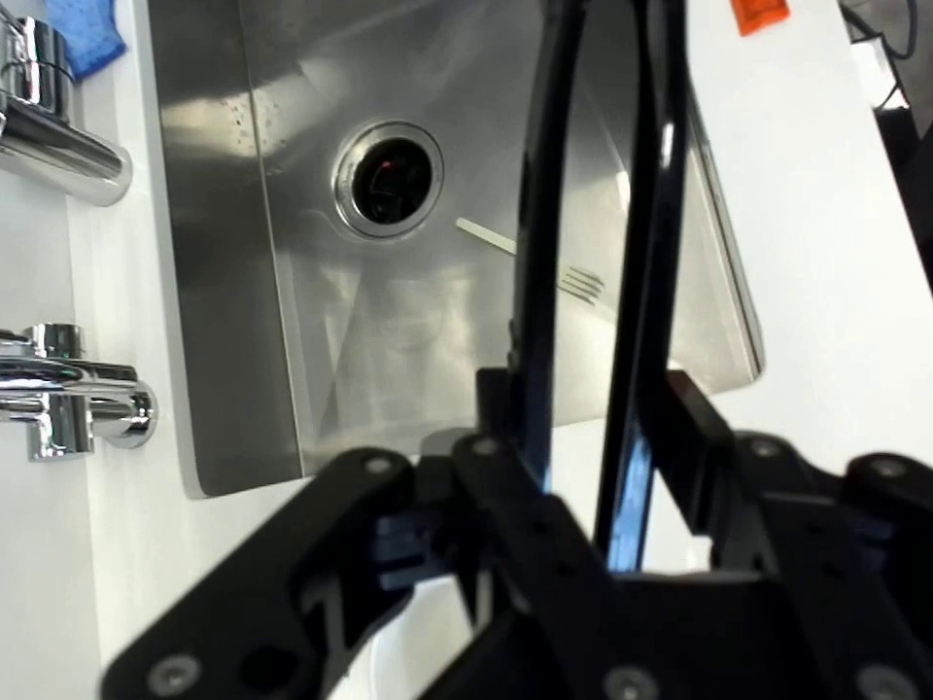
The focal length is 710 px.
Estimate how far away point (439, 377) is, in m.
0.663
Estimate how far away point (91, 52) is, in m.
0.600
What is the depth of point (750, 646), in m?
0.085
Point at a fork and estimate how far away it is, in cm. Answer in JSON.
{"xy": [581, 283], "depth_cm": 62.0}
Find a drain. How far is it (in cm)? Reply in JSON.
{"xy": [387, 186], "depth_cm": 71.3}
